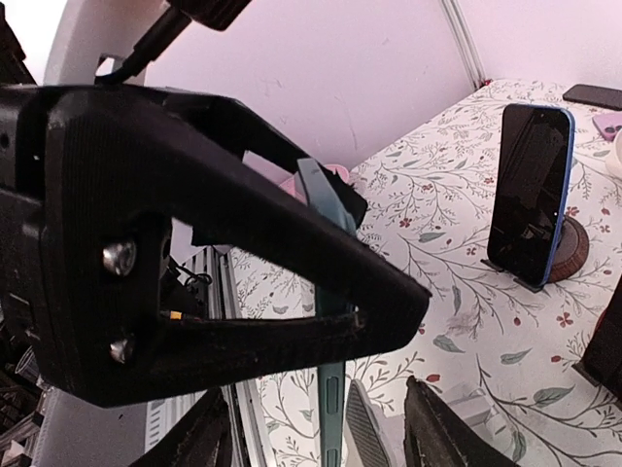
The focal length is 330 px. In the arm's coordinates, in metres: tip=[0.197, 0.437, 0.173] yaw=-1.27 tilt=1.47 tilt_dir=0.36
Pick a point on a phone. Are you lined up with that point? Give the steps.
Phone: at (536, 133)
Where the gripper would land, going straight down: (316, 400)
Offset right in the image ~ 0.177 m
Offset up in the image ~ 0.167 m
Image right, in the arm's axes = (cos(yaw), sin(yaw)) = (cos(-1.27), sin(-1.27)) = (0.296, -0.955)
Image up, in the arm's axes = (-sin(yaw), cos(yaw)) = (0.955, 0.296)
Move = offset right * image right + offset up * image up = 0.177 * (0.296, -0.955) + 0.167 * (0.955, 0.296) = (0.212, -0.120) m
Target = tip + move = (0.197, 0.437) + (0.212, -0.120) = (0.409, 0.317) m
Length of the move = sqrt(0.212**2 + (-0.120)**2) = 0.244 m
Lined up (within 0.02 m)? 0.244 >= 0.02, so no
